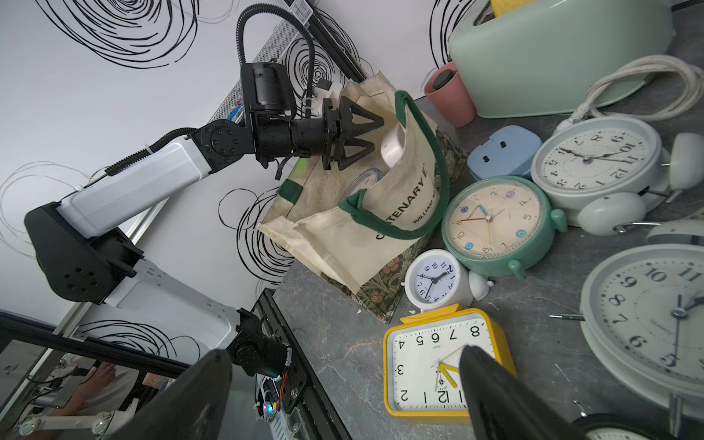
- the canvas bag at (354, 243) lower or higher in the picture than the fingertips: higher
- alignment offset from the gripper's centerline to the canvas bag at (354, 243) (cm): 1.1 right, then 8.8 down
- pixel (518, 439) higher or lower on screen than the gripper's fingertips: lower
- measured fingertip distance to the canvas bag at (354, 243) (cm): 23.8
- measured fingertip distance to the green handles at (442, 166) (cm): 32.0
